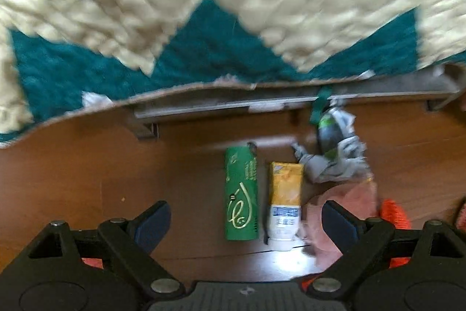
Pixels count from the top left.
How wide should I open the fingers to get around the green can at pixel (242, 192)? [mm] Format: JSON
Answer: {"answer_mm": 48}
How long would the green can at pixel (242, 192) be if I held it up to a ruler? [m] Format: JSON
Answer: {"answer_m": 0.141}
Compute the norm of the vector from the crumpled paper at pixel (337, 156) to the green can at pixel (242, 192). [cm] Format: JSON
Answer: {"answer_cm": 14.5}
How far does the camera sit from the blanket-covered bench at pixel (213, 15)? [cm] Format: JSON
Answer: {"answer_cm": 15.6}
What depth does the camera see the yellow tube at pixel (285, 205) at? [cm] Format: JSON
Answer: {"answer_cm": 39.0}
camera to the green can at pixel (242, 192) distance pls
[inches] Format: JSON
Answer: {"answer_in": 15.5}
